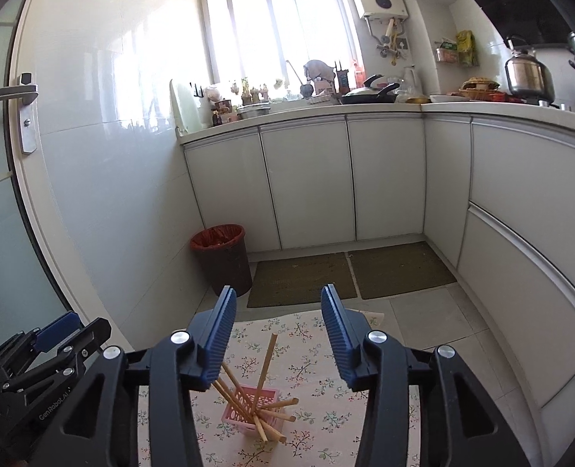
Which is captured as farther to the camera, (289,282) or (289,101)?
(289,101)

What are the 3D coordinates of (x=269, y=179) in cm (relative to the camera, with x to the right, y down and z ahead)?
(-8.3, -25.5, 111.8)

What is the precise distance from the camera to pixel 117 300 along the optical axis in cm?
57.5

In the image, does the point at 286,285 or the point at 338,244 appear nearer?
the point at 286,285

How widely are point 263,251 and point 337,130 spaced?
73.9 cm

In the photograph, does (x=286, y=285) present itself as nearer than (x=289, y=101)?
Yes

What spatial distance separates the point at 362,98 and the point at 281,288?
1.040m

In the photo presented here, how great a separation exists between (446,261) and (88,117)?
5.115ft

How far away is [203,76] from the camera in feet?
4.269

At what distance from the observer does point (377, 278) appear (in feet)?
3.477

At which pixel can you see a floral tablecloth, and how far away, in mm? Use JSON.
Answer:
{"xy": [314, 415], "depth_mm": 344}

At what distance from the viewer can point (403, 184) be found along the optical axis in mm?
1079

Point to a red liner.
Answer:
(221, 237)

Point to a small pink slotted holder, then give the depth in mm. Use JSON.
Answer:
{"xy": [252, 411], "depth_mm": 310}

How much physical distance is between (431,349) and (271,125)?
1113mm

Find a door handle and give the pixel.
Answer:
[13, 91]

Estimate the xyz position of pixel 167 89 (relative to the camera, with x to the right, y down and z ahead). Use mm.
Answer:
(-573, -700, 898)

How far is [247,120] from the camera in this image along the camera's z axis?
0.982 m

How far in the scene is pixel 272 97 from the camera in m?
1.462

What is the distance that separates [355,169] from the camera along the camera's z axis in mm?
1068

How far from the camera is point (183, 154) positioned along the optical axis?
3.498 ft
